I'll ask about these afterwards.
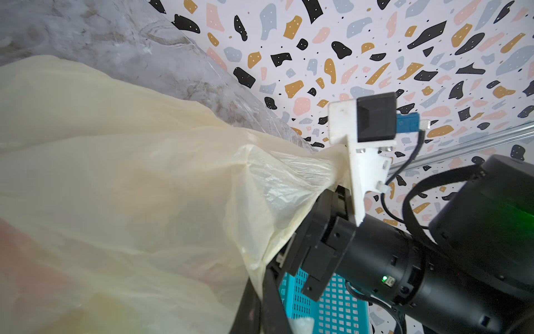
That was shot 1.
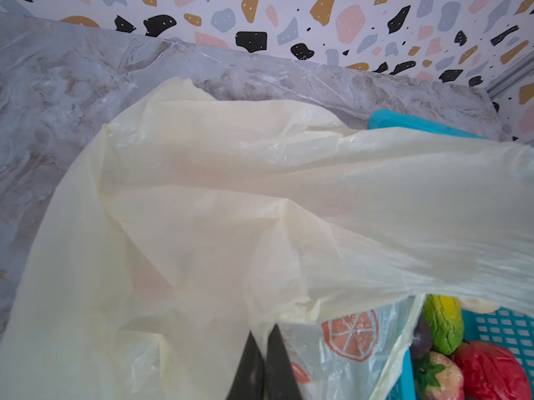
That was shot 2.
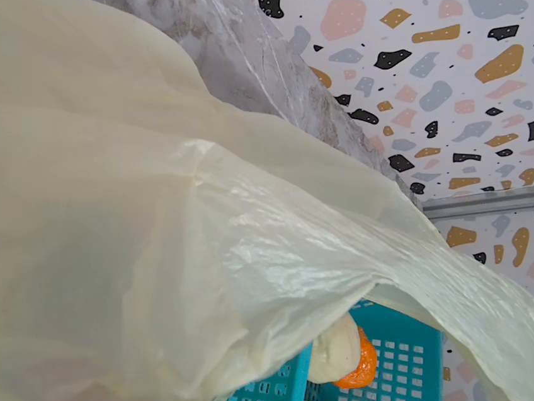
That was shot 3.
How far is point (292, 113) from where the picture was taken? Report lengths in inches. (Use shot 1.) ~21.9 in.
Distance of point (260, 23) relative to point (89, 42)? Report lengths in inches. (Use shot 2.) ~10.0 in.
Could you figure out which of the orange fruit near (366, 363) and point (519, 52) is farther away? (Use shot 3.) Point (519, 52).
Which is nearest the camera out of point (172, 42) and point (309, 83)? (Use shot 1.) Point (172, 42).
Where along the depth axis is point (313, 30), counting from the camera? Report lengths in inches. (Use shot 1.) ~14.6 in.
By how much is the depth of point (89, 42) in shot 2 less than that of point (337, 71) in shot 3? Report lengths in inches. 11.1 in.
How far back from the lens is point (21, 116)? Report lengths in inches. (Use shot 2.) ~10.3 in.
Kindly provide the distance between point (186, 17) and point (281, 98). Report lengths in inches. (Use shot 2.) ~7.3 in.
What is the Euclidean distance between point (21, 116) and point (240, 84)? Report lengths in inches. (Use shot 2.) ~10.8 in.
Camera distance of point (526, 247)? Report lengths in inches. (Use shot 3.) ~32.3 in.
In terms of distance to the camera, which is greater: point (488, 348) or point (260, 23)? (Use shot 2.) Point (260, 23).
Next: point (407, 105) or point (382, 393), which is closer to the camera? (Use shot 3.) Point (382, 393).
